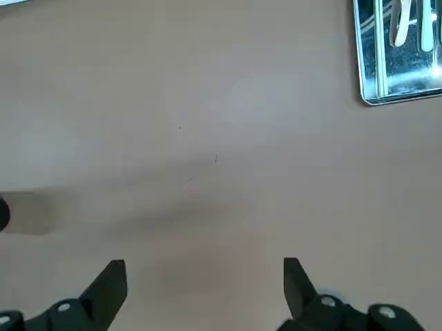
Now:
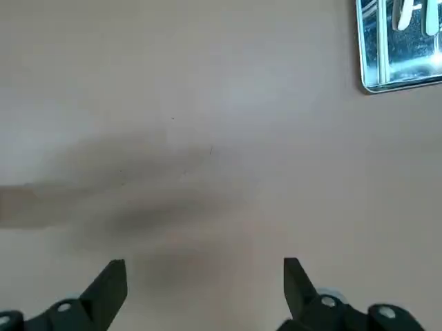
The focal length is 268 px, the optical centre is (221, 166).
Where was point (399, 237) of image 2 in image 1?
[398, 245]
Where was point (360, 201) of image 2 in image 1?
[360, 209]
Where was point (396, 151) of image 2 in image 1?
[394, 161]
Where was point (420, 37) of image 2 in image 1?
[416, 53]
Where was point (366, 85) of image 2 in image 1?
[365, 98]
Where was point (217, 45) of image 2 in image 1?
[222, 57]
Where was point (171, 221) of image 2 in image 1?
[175, 227]
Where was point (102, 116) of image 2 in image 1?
[110, 123]
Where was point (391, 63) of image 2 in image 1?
[388, 77]
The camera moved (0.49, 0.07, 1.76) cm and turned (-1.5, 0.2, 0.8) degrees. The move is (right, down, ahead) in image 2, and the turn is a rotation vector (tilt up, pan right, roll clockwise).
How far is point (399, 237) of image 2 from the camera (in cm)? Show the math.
In image 1: (398, 245)
Lens distortion: small
Without the rotation = (398, 245) rotated by (1.5, -0.2, -0.8) degrees = (396, 235)
Parallax in x = 396 − 399 = -3 px, too small to triangulate
Depth ≈ 57.0 cm
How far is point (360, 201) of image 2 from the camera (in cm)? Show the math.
In image 1: (360, 209)
Lens distortion: small
Without the rotation = (360, 209) rotated by (1.5, -0.2, -0.8) degrees = (359, 200)
Parallax in x = 359 − 360 = -1 px, too small to triangulate
Depth ≈ 55.8 cm
